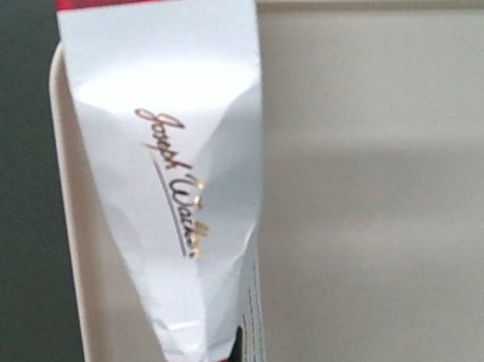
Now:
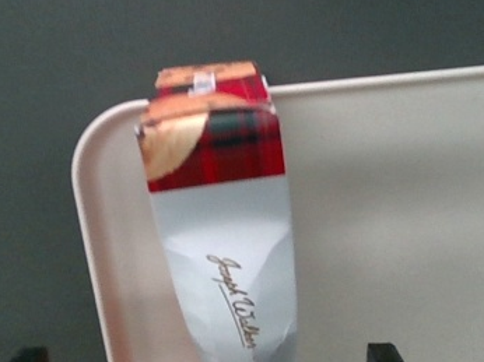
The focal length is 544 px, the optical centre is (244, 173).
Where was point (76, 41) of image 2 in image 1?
out of view
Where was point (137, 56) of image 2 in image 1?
out of view
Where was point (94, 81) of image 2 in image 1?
out of view
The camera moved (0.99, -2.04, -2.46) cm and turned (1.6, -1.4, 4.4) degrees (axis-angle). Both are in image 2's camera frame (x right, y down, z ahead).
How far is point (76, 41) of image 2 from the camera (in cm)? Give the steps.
In image 1: out of view, so can't triangulate
Depth ≈ 23.5 cm
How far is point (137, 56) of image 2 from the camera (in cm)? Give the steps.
In image 1: out of view, so can't triangulate
Depth ≈ 23.8 cm
